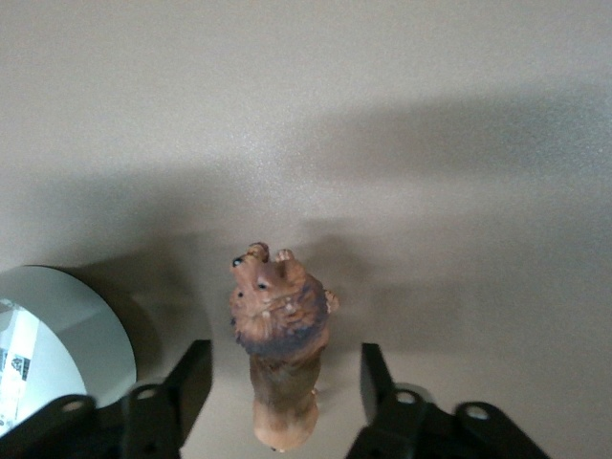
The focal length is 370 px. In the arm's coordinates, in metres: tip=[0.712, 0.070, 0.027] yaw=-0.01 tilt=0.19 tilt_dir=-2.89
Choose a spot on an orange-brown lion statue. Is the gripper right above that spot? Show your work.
Orange-brown lion statue: pixel (281, 354)
Where the gripper would land: (285, 373)
Offset right in the image ≈ 0.011 m
Offset up in the image ≈ 0.031 m
Image right, in the arm's axes = (cos(yaw), sin(yaw)) = (cos(-0.01), sin(-0.01)) = (1.000, -0.010)
Image up, in the arm's axes = (-sin(yaw), cos(yaw)) = (0.010, 1.000)
Move = offset right × image right + offset up × image up = 0.011 × (1.000, -0.010) + 0.031 × (0.010, 1.000) = (0.011, 0.031) m
Goal = tip + move = (0.712, 0.070) + (0.011, 0.031) = (0.723, 0.101) m
Distance to move = √(0.011² + 0.031²) = 0.033 m
Lined up (within 0.02 m)? 0.033 ≥ 0.02, so no
